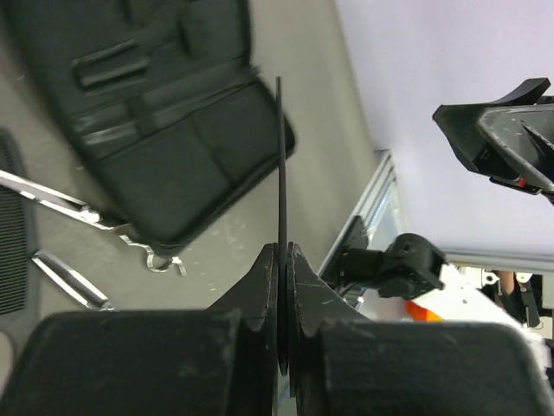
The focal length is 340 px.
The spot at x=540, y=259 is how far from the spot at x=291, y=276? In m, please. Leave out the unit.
0.847
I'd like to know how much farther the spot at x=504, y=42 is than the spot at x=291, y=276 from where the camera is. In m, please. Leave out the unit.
0.423
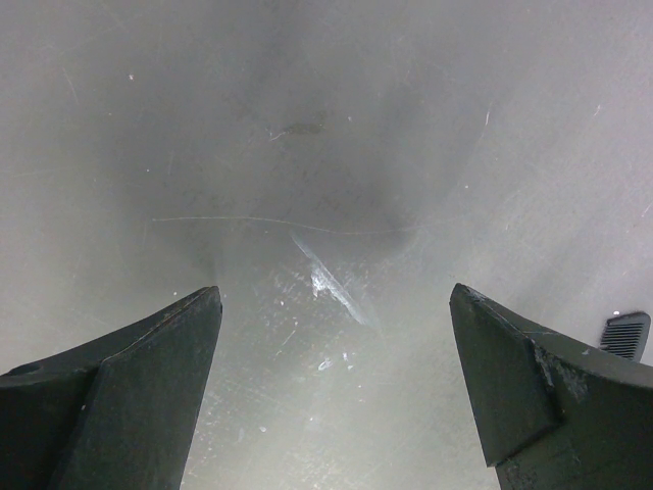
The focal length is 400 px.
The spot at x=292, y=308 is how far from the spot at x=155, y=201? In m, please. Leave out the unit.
0.069
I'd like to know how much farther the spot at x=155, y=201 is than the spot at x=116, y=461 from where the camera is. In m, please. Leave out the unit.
0.060
